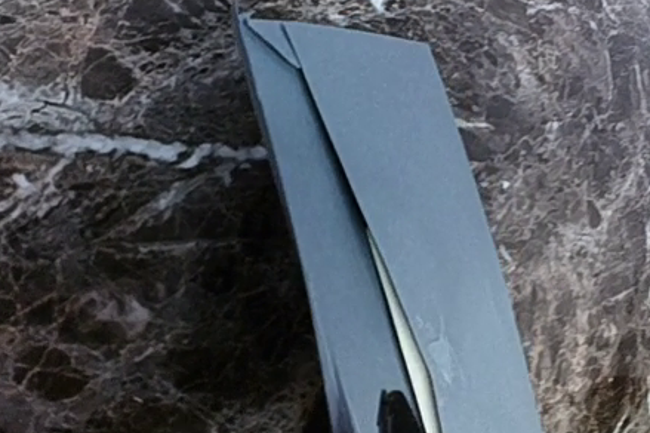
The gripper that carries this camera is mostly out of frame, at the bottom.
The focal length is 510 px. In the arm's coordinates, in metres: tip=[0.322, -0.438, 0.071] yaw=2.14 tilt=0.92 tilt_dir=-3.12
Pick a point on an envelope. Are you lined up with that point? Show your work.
Envelope: pixel (410, 303)
Spot straight below the gripper: (253, 379)
Gap right in the picture ≈ 0.056 m
Gap up in the picture ≈ 0.023 m
Picture right, in the arm's axes = (cos(yaw), sin(yaw)) = (cos(2.14), sin(2.14)) = (-0.539, 0.842)
Picture up, in the arm's axes = (-sin(yaw), cos(yaw)) = (-0.842, -0.539)
Move = gap right * picture right + gap up * picture up = 0.056 * (-0.539, 0.842) + 0.023 * (-0.842, -0.539) = (-0.050, 0.035) m
Goal = tip + move = (0.322, -0.438) + (-0.050, 0.035) = (0.272, -0.403) m
Distance to move = sqrt((-0.050)^2 + 0.035^2) = 0.061 m
Lined up (within 0.02 m)? 0.061 >= 0.02, so no
